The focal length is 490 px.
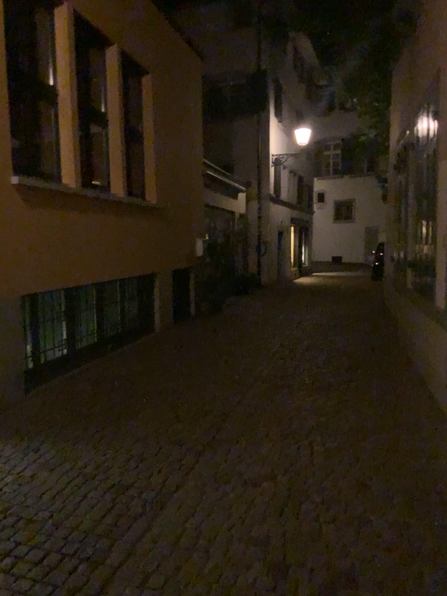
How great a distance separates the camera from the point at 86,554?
2471 millimetres

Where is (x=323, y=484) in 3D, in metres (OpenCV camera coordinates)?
(0.63, 1.21, 3.10)

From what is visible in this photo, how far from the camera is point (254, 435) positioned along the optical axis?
3.91m

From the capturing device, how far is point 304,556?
95.3 inches

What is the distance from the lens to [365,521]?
2688 mm

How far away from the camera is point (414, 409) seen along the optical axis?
429cm

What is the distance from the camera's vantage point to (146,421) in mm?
4219

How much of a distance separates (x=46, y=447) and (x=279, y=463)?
67.9 inches

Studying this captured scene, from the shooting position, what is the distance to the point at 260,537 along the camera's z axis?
2.58 m

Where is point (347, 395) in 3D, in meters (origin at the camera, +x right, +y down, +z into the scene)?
(1.20, 1.01, 4.77)

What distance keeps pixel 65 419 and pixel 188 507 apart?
1.76m

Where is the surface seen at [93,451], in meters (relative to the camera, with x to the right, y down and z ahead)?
(-0.94, 1.17, 3.61)

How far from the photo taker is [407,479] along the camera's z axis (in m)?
3.10

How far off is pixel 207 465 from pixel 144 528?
80 centimetres

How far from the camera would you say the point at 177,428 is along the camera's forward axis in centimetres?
408
